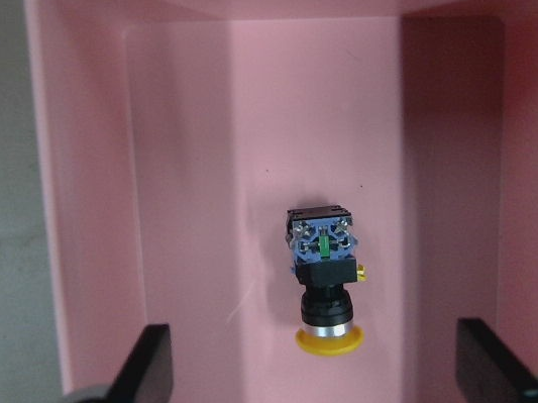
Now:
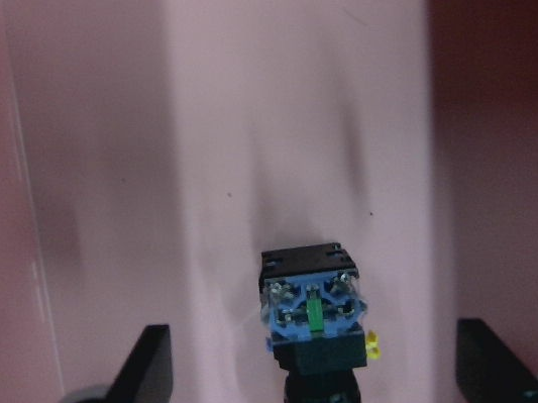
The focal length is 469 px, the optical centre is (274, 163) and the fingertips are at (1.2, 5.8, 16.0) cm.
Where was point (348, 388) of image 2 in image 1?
[344, 297]
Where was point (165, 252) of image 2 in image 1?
[222, 207]
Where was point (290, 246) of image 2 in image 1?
[306, 207]
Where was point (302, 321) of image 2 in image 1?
[315, 251]
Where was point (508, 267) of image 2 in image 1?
[454, 226]
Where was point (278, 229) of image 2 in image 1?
[299, 196]
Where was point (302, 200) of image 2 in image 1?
[315, 176]
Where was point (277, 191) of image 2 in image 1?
[299, 170]
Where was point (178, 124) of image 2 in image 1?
[235, 123]
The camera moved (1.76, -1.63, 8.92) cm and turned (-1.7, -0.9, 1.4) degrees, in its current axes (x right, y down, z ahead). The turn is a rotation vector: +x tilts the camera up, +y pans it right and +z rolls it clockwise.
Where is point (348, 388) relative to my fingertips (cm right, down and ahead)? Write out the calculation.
Match in image 1: (344, 297)
Lens distortion: small
Without the rotation = (344, 297) rotated by (1.7, 0.9, -1.4) degrees = (354, 281)
Parallax in y = 281 - 388 = -107 px
Pixels from centre = 281 - 163 = 118 px
Depth = (focal length · move down - pixels from centre · move ahead) / parallax = (469 · (-1.63) - 118 · 8.92) / (-107) = (-764.47 - 1052.56) / (-107) = -1817.03 / (-107) = 17.0 cm
Right of the camera = (x - centre x) · depth / focal length = (348 - 274) · 17.0 / 469 = 2.7 cm
Down from the camera = (y - centre y) · depth / focal length = (388 - 163) · 17.0 / 469 = 8.2 cm
Offset = (right, down, depth) - fingertips = (2.7, 8.2, 17.0) - (1.2, 5.8, 16.0) = (1.5, 2.4, 1.0) cm
Would the fingertips close on that exact spot? no
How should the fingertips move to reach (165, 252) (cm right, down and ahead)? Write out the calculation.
Match in image 1: (222, 207)
Lens distortion: small
Without the rotation = (222, 207) rotated by (1.7, 0.9, -1.4) degrees = (230, 194)
Parallax in x = 230 - 165 = 65 px
Pixels from centre = 230 - 274 = -44 px
Depth = (focal length · move right - pixels from centre · move ahead) / parallax = (469 · 1.76 - (-44) · 8.92) / 65 = (825.44 - (-392.48)) / 65 = 1217.92 / 65 = 18.7 cm
Right of the camera = (x - centre x) · depth / focal length = (165 - 274) · 18.7 / 469 = -4.3 cm
Down from the camera = (y - centre y) · depth / focal length = (252 - 163) · 18.7 / 469 = 3.5 cm
Offset = (right, down, depth) - fingertips = (-4.3, 3.5, 18.7) - (1.2, 5.8, 16.0) = (-5.5, -2.3, 2.7) cm
Would the fingertips close on that exact spot? no
